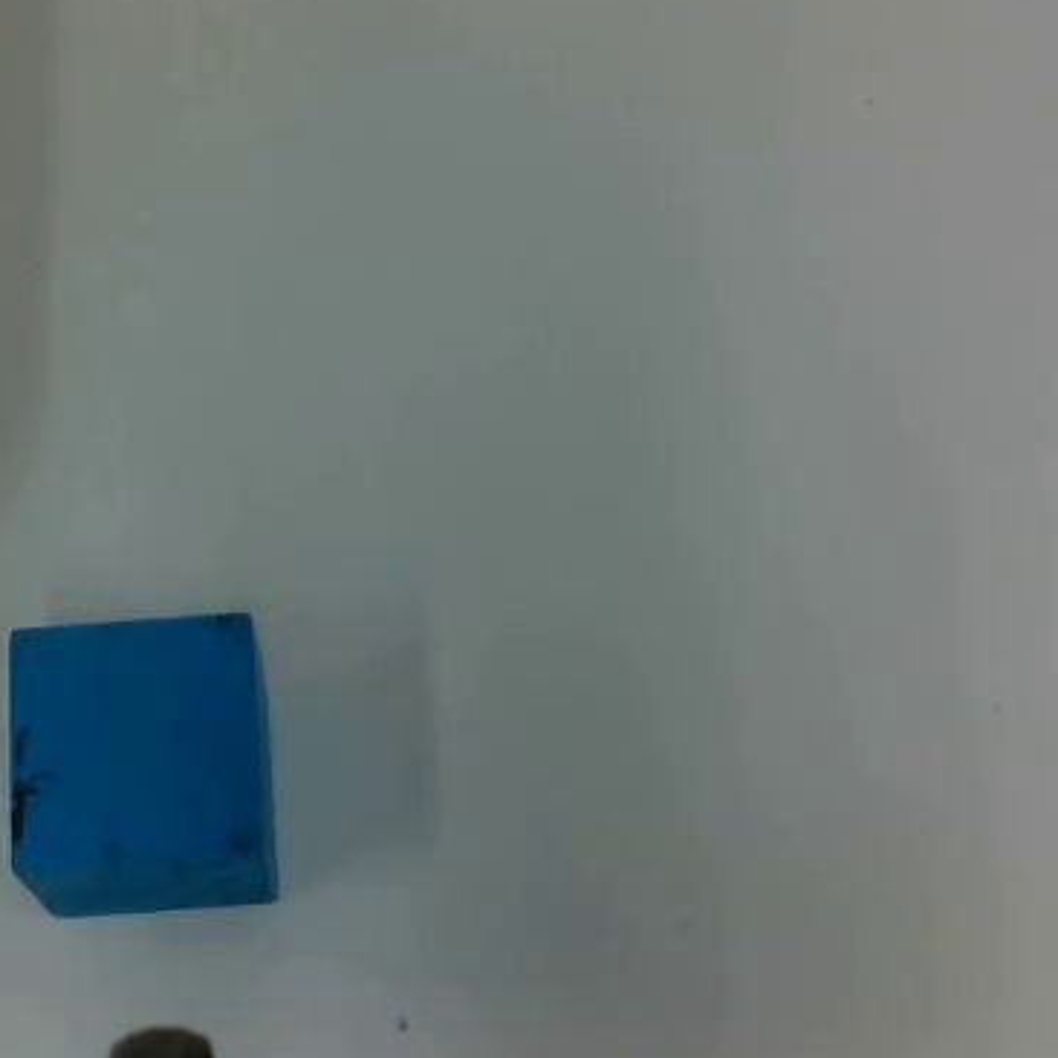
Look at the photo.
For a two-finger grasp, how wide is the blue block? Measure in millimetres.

50 millimeters

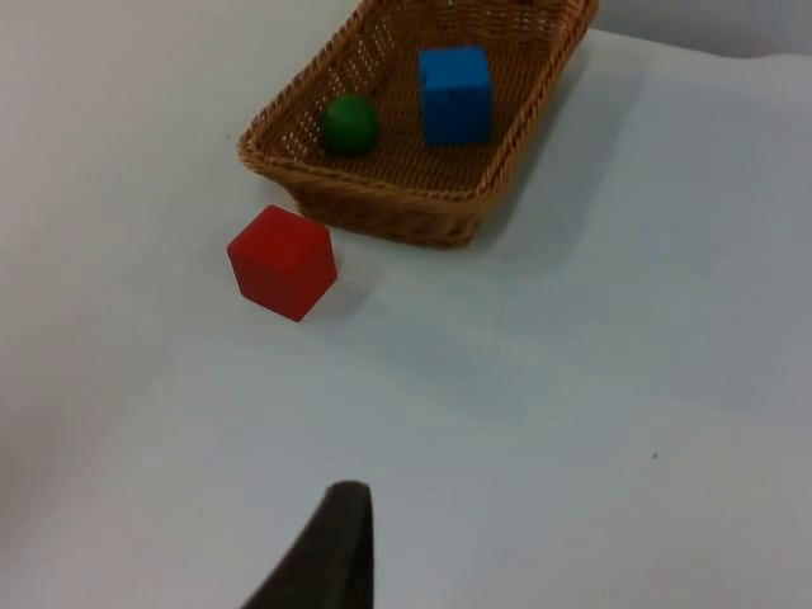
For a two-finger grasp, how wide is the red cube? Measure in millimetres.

65 millimeters

